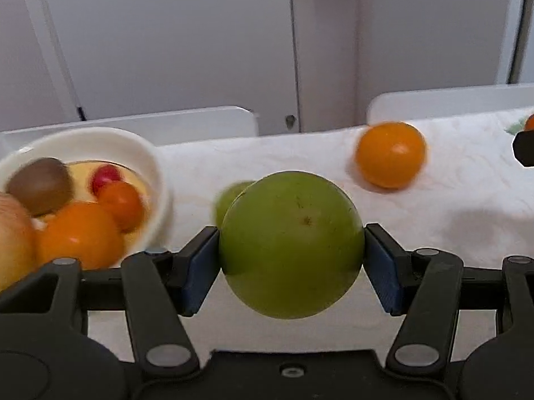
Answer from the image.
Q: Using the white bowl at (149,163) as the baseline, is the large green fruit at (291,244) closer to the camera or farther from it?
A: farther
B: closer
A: B: closer
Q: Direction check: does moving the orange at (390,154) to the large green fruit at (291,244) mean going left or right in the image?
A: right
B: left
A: B: left
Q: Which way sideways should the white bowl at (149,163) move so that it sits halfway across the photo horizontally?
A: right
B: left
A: A: right
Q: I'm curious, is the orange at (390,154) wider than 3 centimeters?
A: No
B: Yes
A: B: Yes
